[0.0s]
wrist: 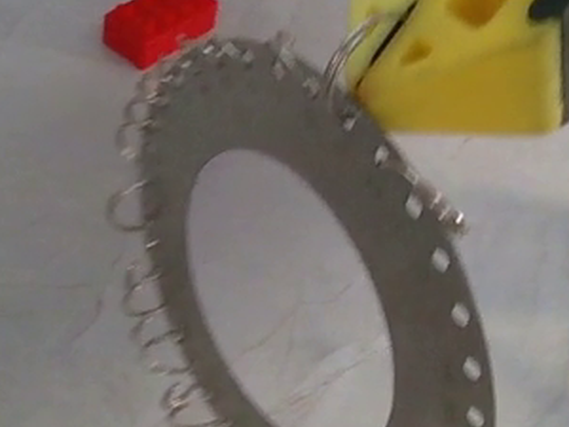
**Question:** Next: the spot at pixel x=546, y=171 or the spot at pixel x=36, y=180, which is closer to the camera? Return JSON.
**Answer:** {"result": "spot at pixel x=36, y=180"}

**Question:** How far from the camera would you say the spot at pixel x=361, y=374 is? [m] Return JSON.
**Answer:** {"result_m": 0.321}

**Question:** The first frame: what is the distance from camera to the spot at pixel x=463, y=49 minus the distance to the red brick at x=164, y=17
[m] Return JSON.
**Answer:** {"result_m": -0.281}

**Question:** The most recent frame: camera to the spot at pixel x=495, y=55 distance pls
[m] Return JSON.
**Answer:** {"result_m": 0.130}

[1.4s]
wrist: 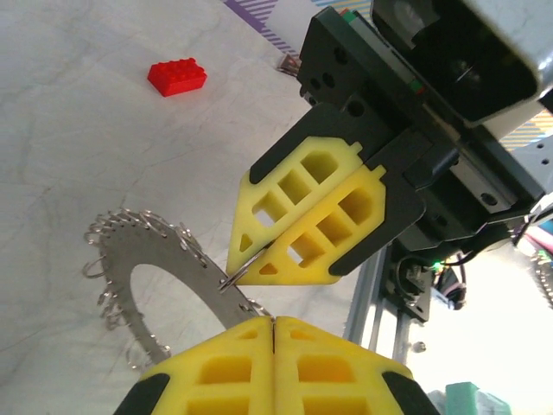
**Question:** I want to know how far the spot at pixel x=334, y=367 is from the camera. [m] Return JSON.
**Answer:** {"result_m": 0.072}

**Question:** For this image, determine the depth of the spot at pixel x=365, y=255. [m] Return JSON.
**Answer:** {"result_m": 0.114}

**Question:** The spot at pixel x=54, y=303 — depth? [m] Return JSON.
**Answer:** {"result_m": 0.220}

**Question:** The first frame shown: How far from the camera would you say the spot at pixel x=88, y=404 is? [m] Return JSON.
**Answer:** {"result_m": 0.285}

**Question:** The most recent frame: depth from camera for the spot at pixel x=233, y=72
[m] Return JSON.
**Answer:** {"result_m": 0.485}

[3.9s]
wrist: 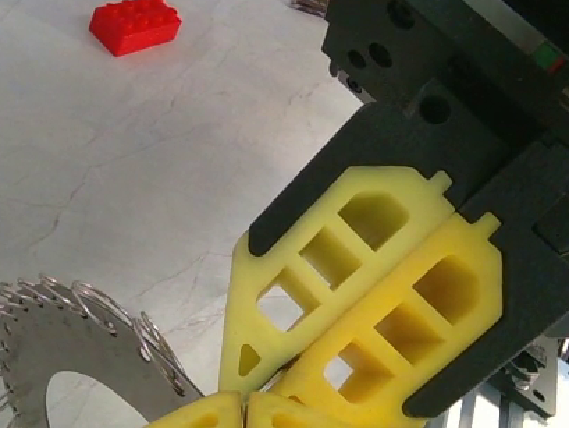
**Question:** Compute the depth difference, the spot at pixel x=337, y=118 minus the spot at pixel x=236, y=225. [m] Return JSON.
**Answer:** {"result_m": 0.135}

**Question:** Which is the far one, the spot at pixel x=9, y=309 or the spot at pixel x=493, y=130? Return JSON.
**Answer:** {"result": "spot at pixel x=9, y=309"}

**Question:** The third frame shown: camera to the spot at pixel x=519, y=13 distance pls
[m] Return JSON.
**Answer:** {"result_m": 0.105}

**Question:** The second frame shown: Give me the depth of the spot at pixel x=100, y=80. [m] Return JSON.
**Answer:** {"result_m": 0.345}

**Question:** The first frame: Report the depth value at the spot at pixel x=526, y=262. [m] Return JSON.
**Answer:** {"result_m": 0.387}

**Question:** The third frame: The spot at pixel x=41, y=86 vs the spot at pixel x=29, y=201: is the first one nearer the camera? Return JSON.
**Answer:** {"result": false}

